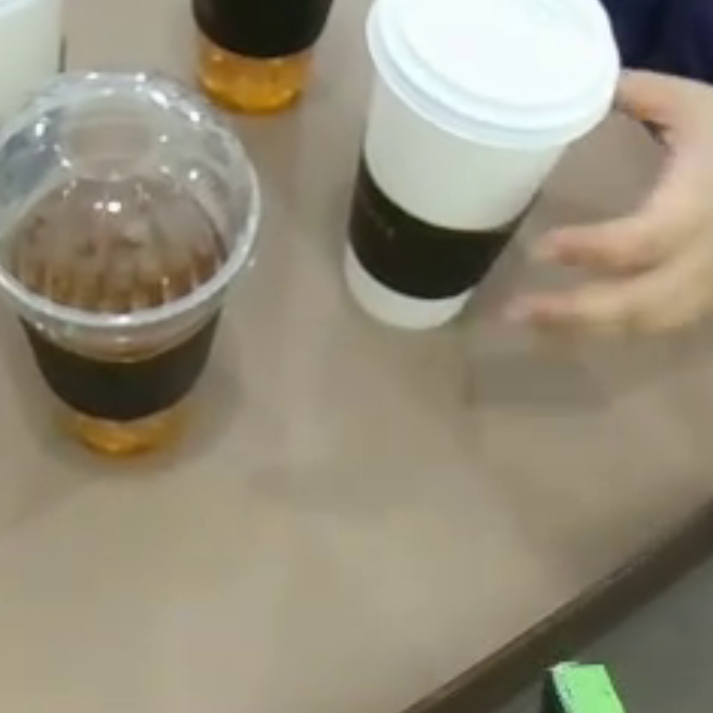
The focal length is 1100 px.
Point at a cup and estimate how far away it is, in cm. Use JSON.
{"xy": [116, 197], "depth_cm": 30.3}
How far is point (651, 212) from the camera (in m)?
0.39
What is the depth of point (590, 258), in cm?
40.2
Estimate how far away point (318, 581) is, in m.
0.44
